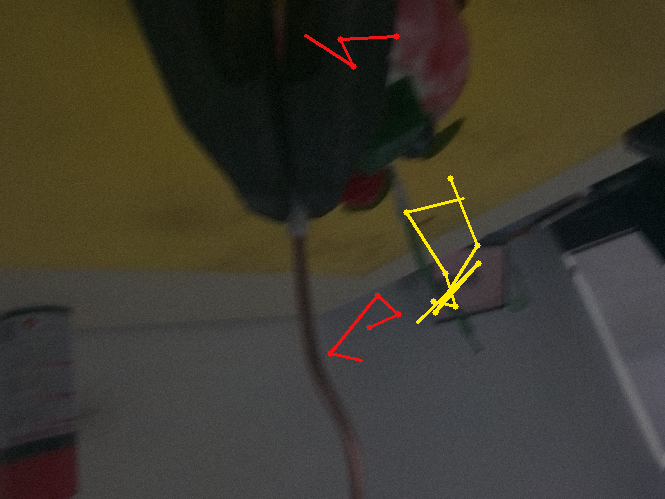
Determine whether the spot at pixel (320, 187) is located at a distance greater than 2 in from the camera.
yes
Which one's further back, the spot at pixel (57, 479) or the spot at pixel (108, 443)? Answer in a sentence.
The spot at pixel (108, 443), it's more distant.
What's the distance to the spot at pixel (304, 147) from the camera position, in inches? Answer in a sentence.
It's about 2.7 in away.
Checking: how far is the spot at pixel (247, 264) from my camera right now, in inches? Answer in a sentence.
I'd say 16.8 in.
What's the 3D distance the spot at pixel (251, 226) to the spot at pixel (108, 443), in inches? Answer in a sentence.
That's roughly 15.2 in.
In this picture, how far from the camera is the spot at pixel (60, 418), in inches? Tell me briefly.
15.5 in from the camera.
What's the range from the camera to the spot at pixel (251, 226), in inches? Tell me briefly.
Close to 13.5 in.
